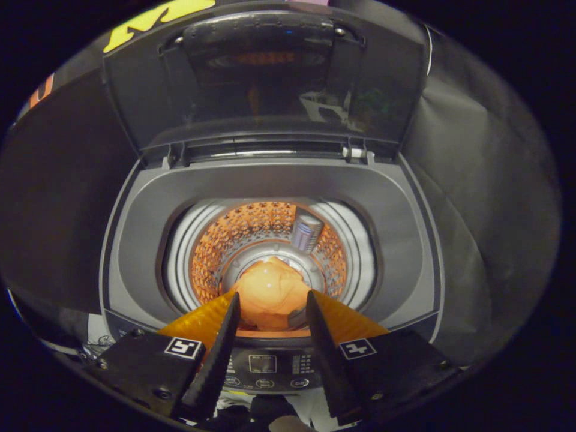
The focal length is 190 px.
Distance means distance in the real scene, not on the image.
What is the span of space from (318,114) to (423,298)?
24.4 centimetres

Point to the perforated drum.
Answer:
(242, 234)

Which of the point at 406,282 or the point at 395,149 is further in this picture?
the point at 395,149

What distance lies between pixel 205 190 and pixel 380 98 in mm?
252

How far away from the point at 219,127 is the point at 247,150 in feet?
0.16

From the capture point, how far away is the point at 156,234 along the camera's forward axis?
0.20 m

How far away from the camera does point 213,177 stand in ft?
0.71

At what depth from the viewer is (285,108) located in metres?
0.17

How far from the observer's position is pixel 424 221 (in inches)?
6.69

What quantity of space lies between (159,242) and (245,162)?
16.0 cm

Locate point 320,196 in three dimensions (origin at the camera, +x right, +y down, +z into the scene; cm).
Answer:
(4.3, -3.0, 25.5)

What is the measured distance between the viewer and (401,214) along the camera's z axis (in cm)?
19.1

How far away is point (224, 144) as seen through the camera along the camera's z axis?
8.05 inches

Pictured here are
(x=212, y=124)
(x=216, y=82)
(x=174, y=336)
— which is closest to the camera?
(x=174, y=336)

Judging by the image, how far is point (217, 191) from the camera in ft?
0.78

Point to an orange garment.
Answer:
(267, 282)

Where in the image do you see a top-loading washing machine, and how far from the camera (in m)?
[140,240], 0.177 m

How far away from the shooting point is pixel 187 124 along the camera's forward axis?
175mm

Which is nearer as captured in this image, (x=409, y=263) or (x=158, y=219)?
(x=409, y=263)

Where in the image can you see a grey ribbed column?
(306, 231)

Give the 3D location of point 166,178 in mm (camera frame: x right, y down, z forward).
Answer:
(-150, -54, 201)
